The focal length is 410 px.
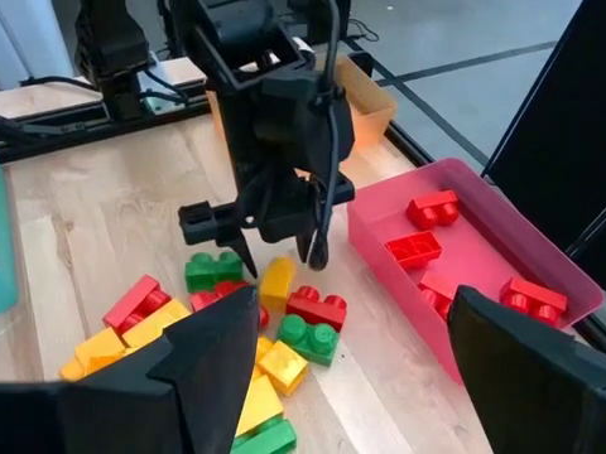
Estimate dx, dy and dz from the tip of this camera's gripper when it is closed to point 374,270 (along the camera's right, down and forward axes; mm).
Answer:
(72, 34, 384)

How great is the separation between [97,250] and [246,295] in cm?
47.0

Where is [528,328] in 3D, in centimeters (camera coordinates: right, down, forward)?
(4.4, 2.0, 7.7)

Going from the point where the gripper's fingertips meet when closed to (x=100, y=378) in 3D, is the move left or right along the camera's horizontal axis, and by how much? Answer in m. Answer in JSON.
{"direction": "left", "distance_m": 0.044}

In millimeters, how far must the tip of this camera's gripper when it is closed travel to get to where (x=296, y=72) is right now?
257

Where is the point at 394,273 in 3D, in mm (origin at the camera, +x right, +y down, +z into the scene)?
(101, 51, 444)

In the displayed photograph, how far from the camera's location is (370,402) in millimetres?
402

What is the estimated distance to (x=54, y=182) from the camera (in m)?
0.571

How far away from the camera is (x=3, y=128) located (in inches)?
21.78

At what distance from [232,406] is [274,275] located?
36.9 centimetres

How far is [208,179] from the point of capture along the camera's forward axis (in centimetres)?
59.0

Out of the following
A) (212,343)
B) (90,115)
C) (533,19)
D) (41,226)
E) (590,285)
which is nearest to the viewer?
(212,343)

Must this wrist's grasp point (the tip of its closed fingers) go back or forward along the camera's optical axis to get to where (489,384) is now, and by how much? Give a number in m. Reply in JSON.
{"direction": "back", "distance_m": 0.026}

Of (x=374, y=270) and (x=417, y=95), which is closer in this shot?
(x=374, y=270)

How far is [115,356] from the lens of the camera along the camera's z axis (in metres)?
0.380

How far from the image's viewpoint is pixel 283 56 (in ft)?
1.147

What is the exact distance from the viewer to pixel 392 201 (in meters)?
0.542

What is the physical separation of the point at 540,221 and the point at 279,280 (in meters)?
1.532

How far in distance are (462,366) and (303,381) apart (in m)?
0.343

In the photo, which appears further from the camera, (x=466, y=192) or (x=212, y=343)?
(x=466, y=192)

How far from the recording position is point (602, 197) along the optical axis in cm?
135.1

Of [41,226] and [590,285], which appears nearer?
[590,285]

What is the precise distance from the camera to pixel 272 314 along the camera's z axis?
0.448 meters

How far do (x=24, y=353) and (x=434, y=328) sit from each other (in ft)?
1.364

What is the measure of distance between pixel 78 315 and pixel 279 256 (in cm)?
23.0

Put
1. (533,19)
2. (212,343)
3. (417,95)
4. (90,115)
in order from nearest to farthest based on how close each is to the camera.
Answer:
(212,343) < (90,115) < (417,95) < (533,19)

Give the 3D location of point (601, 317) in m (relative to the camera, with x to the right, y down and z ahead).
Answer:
(1.080, 0.326, 1.419)
